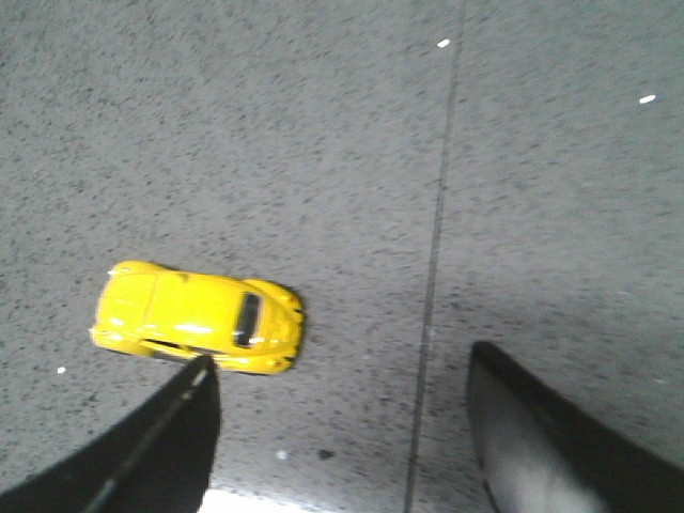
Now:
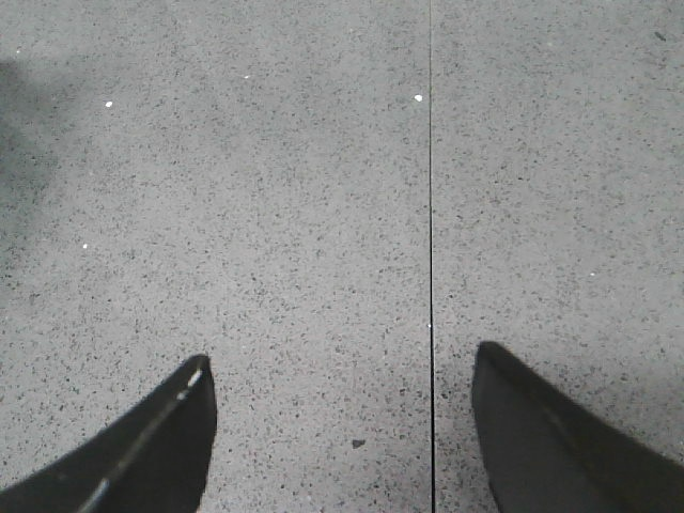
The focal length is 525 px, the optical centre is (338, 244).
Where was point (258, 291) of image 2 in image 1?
[226, 254]
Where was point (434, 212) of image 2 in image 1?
[445, 189]
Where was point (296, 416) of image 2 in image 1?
[257, 411]
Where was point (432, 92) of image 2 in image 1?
[461, 39]
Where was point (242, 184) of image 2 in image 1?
[220, 120]
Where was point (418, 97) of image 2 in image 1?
[443, 44]
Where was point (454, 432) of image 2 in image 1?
[439, 457]
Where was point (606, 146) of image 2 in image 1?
[657, 139]
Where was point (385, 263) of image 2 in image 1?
[380, 243]
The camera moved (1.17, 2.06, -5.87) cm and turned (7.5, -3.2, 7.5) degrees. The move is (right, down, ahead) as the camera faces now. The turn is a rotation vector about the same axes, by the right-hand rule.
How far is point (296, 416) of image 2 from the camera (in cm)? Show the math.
Same point in image 1: (257, 411)
Lens distortion: small
Without the rotation = (257, 411) rotated by (-7.5, 3.2, -7.5) degrees = (311, 497)
Disparity in y = 497 − 416 = 81 px
Pixels from centre = 497 − 244 = 253 px
Depth = (focal length × move down − pixels from centre × move ahead) ÷ disparity = (525 × 2.06 − 253 × (-5.87)) ÷ 81 = (1081.5 − (-1485.11)) ÷ 81 = 2566.61 ÷ 81 = 31.7 cm
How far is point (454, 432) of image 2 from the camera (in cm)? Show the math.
Same point in image 1: (439, 457)
Lens distortion: small
Without the rotation = (439, 457) rotated by (-7.5, 3.2, -7.5) degrees = (511, 527)
Disparity in y = 527 − 432 = 95 px
Pixels from centre = 527 − 244 = 283 px
Depth = (focal length × move down − pixels from centre × move ahead) ÷ disparity = (525 × 2.06 − 283 × (-5.87)) ÷ 95 = (1081.5 − (-1661.21)) ÷ 95 = 2742.71 ÷ 95 = 28.9 cm
